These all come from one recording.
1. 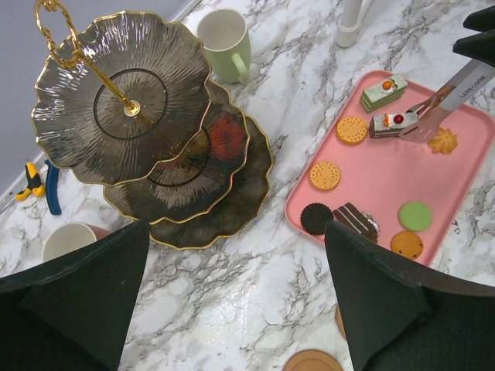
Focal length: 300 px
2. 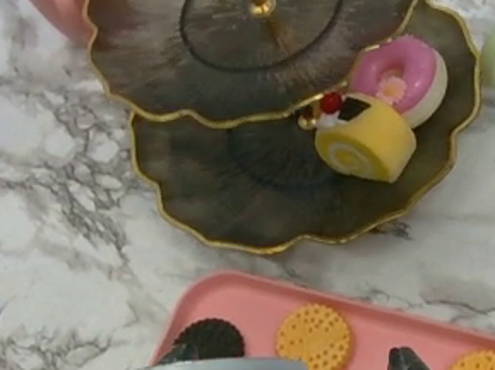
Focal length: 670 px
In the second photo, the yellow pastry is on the right.
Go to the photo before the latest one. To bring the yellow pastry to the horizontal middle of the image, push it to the left.
